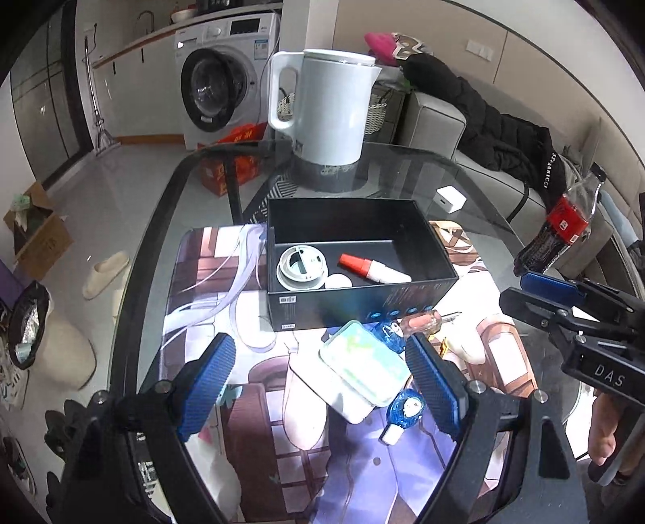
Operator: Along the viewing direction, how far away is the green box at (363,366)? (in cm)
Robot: 20.4 cm.
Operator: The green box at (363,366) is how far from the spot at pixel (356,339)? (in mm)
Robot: 27 mm.
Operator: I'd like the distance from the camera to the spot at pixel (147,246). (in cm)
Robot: 29.5 cm.
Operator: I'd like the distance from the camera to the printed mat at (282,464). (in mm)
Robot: 161 mm.
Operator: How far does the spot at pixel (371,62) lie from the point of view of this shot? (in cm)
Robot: 31.3 cm.
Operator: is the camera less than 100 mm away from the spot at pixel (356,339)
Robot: No.
